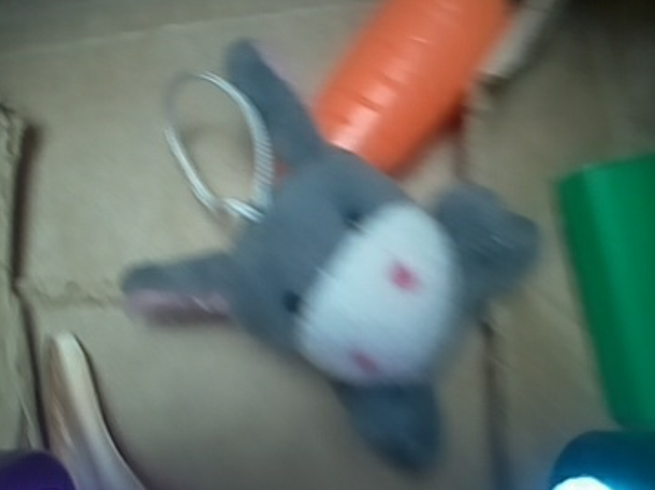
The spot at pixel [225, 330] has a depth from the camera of fourteen centimetres.
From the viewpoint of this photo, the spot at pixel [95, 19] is fourteen centimetres away.
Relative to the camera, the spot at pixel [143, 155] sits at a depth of fourteen centimetres.
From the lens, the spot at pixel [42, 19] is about fourteen centimetres away.
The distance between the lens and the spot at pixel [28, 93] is fourteen centimetres.
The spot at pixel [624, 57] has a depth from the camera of fifteen centimetres.
